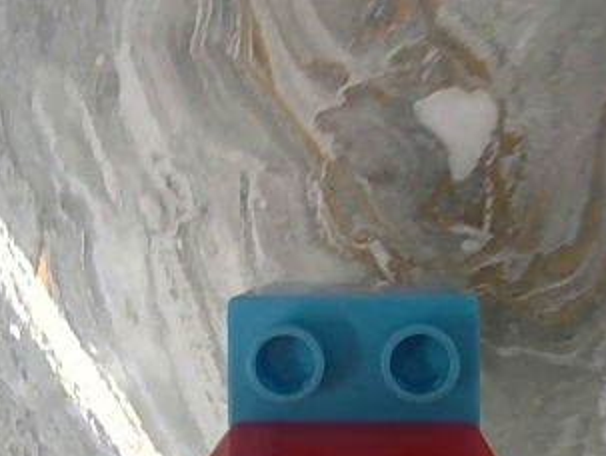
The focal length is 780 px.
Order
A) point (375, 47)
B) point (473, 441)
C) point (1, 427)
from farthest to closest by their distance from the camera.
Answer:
point (1, 427) > point (375, 47) > point (473, 441)

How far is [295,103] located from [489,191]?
0.170ft

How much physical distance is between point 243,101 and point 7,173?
6.4cm

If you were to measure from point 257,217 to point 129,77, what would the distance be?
4.7cm

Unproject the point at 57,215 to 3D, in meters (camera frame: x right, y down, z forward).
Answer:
(-0.062, -0.003, 0.202)

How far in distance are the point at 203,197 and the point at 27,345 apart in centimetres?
6.2

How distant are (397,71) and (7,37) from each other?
97 millimetres

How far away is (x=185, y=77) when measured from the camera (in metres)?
0.194

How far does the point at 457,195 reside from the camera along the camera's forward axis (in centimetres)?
18.9

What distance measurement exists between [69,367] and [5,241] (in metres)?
0.036

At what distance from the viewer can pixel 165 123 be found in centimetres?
19.6

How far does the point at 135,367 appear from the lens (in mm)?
203

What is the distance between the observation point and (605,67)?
18.2cm

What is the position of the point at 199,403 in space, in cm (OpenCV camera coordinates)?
(-2.7, 4.5, 20.2)

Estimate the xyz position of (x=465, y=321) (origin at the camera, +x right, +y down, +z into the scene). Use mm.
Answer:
(19, 11, 89)

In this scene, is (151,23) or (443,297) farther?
(151,23)

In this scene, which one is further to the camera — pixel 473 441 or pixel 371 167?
pixel 371 167

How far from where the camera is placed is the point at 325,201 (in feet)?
0.634

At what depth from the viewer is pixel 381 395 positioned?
0.089 metres

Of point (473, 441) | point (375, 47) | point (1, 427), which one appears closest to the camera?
point (473, 441)

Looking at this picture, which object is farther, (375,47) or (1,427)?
(1,427)

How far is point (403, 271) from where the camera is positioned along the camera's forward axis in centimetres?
19.2

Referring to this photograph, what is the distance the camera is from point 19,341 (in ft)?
0.678
